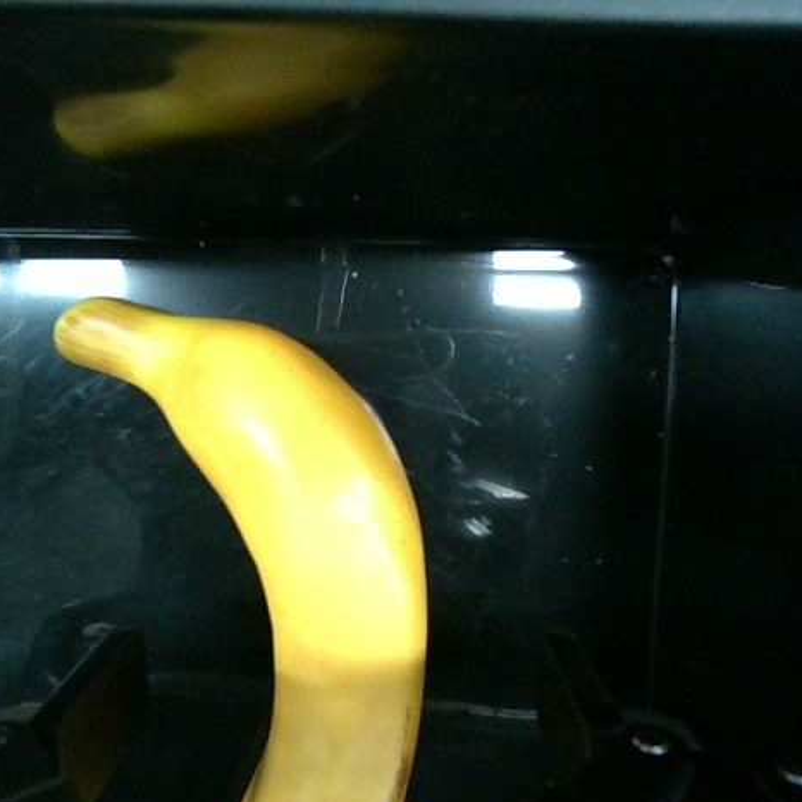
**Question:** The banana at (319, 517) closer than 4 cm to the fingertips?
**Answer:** no

